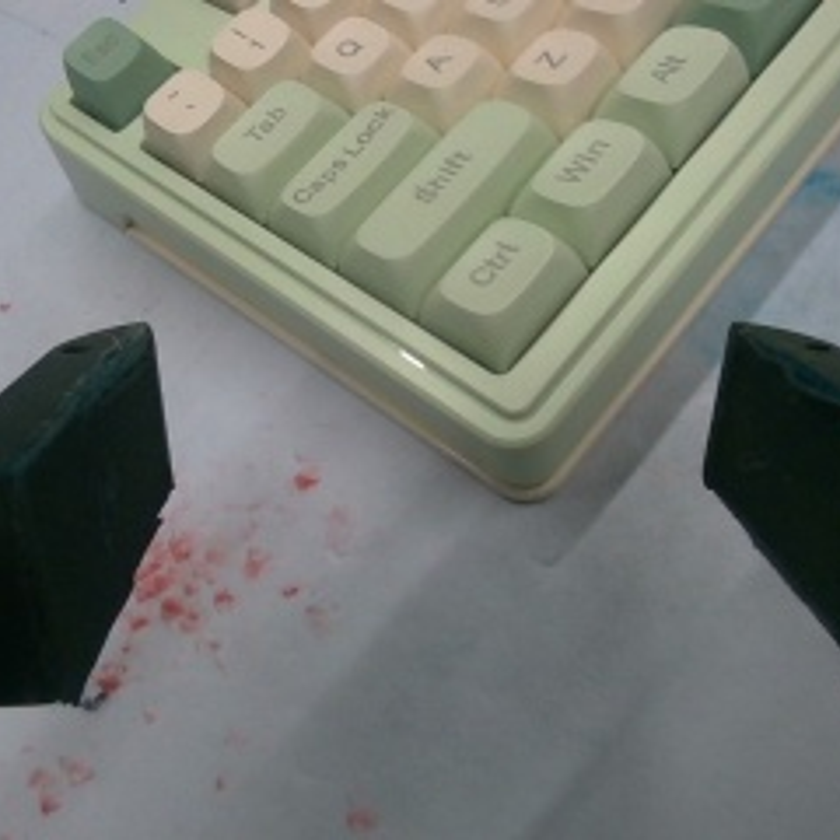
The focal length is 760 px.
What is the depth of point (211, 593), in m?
0.139
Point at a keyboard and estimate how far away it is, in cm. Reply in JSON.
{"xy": [467, 183], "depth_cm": 12.6}
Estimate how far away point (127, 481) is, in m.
0.092
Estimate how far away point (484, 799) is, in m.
0.112
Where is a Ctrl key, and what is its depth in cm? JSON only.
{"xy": [505, 288], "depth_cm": 11.5}
